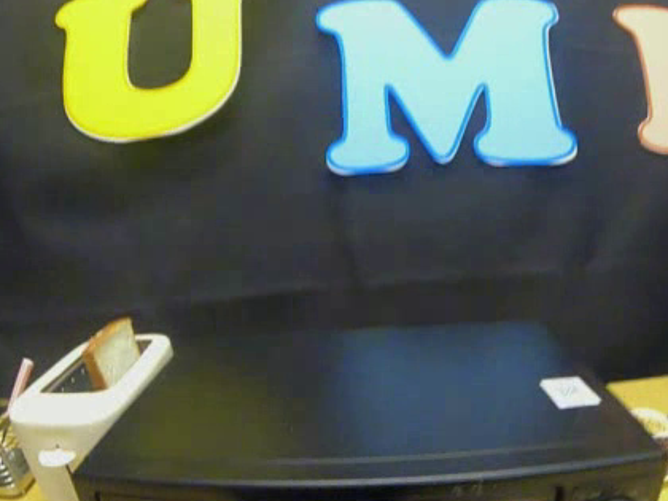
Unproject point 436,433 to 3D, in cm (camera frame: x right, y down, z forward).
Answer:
(5.6, 11.4, 26.5)

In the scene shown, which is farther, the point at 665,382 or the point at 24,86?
the point at 24,86

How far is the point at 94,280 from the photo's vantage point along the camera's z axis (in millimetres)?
777

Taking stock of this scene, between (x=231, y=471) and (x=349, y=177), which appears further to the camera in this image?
(x=349, y=177)

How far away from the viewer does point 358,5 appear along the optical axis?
0.73 metres

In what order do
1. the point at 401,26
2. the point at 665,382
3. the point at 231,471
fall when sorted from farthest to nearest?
1. the point at 401,26
2. the point at 665,382
3. the point at 231,471

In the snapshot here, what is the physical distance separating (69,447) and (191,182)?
506 millimetres

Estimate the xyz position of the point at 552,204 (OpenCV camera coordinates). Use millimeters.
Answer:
(328, -89, 743)

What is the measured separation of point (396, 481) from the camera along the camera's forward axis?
221mm

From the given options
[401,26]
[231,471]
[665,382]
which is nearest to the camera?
[231,471]

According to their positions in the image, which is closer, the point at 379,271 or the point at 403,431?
the point at 403,431

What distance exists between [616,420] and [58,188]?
831 mm

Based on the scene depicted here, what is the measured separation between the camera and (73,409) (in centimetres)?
35.9

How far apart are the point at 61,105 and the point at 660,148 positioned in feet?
3.21

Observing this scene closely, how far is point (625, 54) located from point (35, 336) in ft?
3.70

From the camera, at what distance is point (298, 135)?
2.466 ft

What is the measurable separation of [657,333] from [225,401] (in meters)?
0.75

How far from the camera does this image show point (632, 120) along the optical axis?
726 millimetres

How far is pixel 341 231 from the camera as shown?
2.499ft

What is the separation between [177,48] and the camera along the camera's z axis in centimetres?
74.9

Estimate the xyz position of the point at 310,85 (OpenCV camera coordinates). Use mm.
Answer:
(-38, -285, 745)

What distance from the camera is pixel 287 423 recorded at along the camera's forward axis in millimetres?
290

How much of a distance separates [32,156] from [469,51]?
716mm
